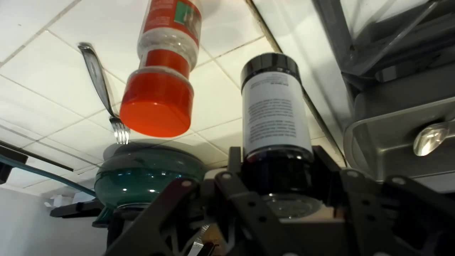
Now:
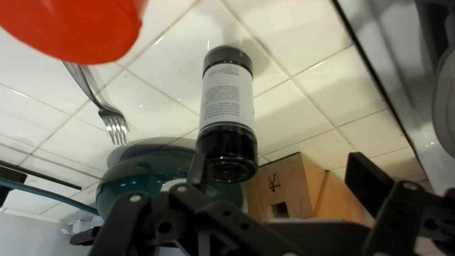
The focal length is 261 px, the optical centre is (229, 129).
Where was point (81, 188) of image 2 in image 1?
[72, 170]
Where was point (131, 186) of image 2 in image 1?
[126, 176]
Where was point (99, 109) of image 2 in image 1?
[111, 116]
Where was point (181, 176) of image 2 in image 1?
[169, 171]
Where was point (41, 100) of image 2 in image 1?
[63, 105]
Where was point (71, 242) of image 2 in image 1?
[51, 214]
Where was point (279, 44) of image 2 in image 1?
hidden
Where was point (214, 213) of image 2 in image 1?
on the gripper
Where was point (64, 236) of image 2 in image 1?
[44, 209]
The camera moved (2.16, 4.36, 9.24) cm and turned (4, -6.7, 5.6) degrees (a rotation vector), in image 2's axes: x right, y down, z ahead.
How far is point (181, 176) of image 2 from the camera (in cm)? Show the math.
Match in image 1: (169, 171)
Lens distortion: small
With the camera's turn undone = (169, 171) rotated by (-4, 6.7, -5.6) degrees = (205, 193)
Disparity in x = 205 - 181 = 24 px
Pixels from centre = 205 - 229 = -24 px
Depth = (focal length · move right - pixels from centre · move ahead) / disparity = (261 · 2.16 - (-24) · 9.24) / 24 = (563.76 - (-221.76)) / 24 = 785.52 / 24 = 32.7 cm
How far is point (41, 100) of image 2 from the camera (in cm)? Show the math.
Match in image 1: (63, 105)
Lens distortion: small
With the camera's turn undone = (63, 105) rotated by (-4, 6.7, -5.6) degrees = (103, 138)
Disparity in x = 103 - 41 = 62 px
Pixels from centre = 103 - 229 = -126 px
Depth = (focal length · move right - pixels from centre · move ahead) / disparity = (261 · 2.16 - (-126) · 9.24) / 62 = (563.76 - (-1164.24)) / 62 = 1728 / 62 = 27.9 cm
